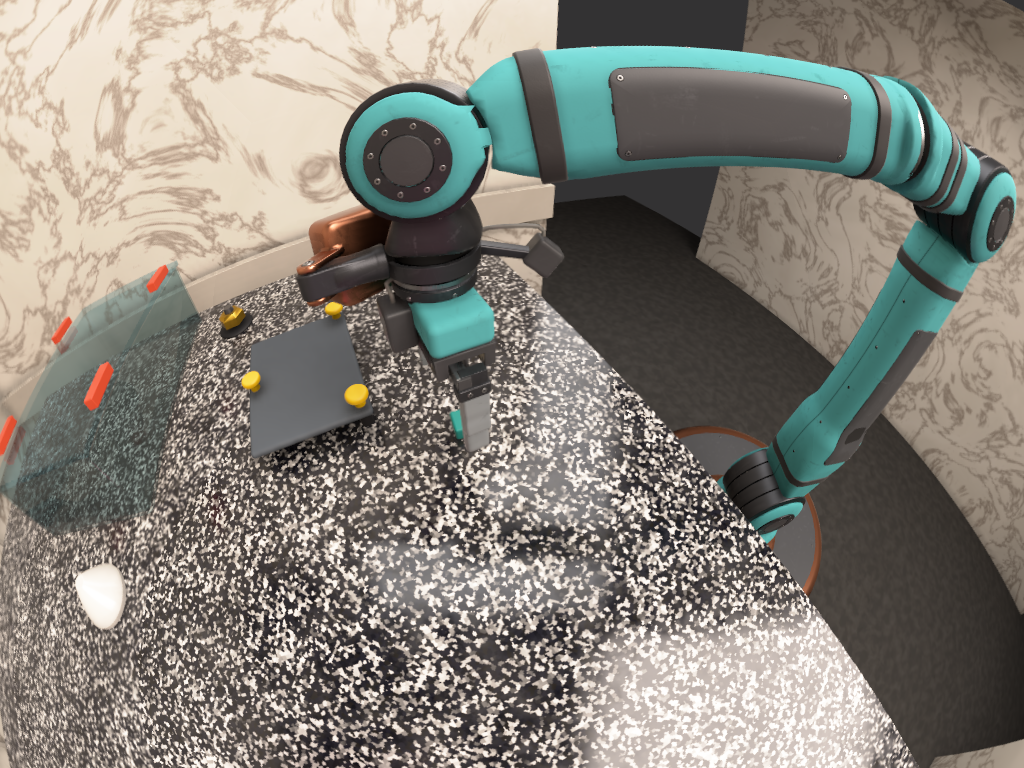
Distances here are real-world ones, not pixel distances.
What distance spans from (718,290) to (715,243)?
0.392 metres

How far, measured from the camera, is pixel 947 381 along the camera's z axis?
42.65 inches

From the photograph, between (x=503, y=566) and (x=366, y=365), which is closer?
(x=503, y=566)

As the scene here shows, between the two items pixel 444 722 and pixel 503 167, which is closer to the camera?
pixel 503 167

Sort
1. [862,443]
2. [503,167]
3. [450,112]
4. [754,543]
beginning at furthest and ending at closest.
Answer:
[862,443] → [754,543] → [503,167] → [450,112]

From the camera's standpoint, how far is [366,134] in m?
0.159

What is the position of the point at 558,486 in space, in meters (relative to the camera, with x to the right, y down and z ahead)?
(0.049, 0.107, 0.392)

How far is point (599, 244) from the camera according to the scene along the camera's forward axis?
2.599 metres

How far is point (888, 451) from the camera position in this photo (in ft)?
4.443

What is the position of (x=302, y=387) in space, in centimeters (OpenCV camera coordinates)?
(-26.4, 0.4, 43.8)

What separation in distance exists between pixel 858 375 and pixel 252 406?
77.5 cm

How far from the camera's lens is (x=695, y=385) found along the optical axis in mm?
1664

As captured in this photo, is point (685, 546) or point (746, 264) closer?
point (685, 546)

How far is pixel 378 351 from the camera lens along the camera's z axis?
0.531 m

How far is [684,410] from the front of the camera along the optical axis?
1.561m

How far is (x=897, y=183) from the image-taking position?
6.47 inches

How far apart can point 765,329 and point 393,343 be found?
2.395m

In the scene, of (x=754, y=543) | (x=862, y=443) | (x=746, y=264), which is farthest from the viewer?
(x=746, y=264)

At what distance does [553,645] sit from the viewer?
280 mm

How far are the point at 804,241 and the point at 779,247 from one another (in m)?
0.191

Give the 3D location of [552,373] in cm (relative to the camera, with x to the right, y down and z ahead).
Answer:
(5.3, -1.4, 50.5)

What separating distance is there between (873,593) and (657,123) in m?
1.846

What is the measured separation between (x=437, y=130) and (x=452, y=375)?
0.522 ft
